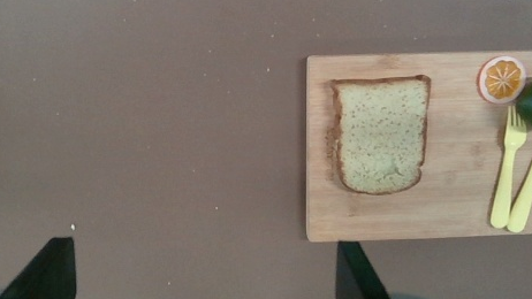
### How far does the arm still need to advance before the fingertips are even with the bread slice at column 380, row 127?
36.0 cm

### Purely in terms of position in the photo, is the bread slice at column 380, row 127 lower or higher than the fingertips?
higher

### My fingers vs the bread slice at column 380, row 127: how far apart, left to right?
18.2 cm right

